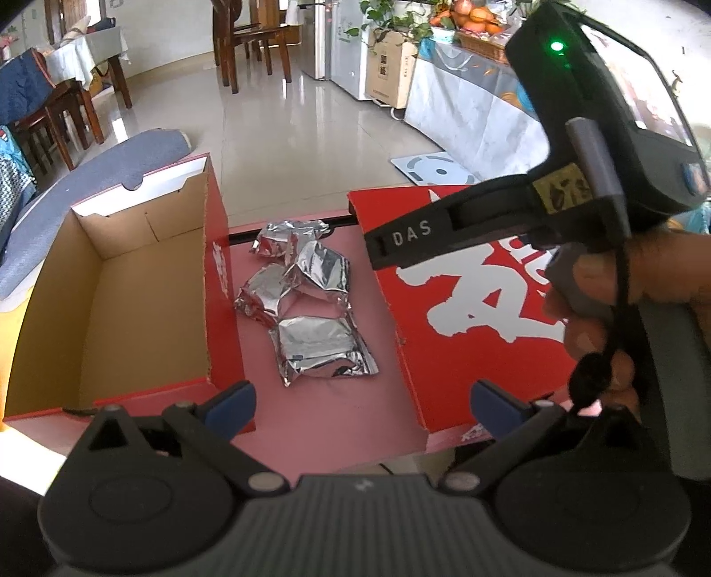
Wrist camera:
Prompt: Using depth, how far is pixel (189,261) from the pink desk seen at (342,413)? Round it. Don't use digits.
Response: Eleven inches

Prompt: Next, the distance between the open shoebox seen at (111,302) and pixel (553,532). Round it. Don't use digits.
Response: Nineteen inches

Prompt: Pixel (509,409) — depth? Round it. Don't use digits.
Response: Four inches

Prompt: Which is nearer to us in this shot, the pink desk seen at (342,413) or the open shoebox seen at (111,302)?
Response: The pink desk

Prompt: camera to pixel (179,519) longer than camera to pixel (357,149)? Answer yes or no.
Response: No

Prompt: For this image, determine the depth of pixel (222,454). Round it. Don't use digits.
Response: Three inches

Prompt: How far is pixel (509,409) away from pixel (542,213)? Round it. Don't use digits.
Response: Three inches

